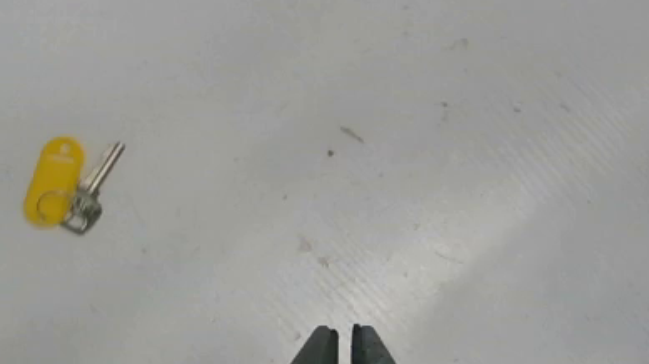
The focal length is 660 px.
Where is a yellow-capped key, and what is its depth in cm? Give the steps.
Location: (59, 166)
Endpoints: (39, 226), (70, 136)
Size in pixels = √((70 - 39)² + (226 - 136)²) = 95 px
Actual size ≈ 4.9 cm
Depth = focal length × actual size / size in pixels = 660 × 4.9 / 95 = 34.0 cm
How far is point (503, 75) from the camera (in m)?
0.38
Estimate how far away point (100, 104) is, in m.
0.34
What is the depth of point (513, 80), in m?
0.38
